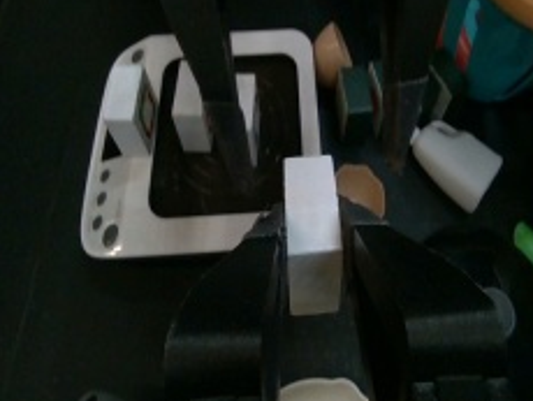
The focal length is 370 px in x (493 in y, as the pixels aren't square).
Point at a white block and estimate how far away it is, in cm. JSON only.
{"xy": [130, 103], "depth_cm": 26.8}
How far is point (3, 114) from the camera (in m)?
0.332
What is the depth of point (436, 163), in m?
0.294
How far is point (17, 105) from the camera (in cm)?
33.7
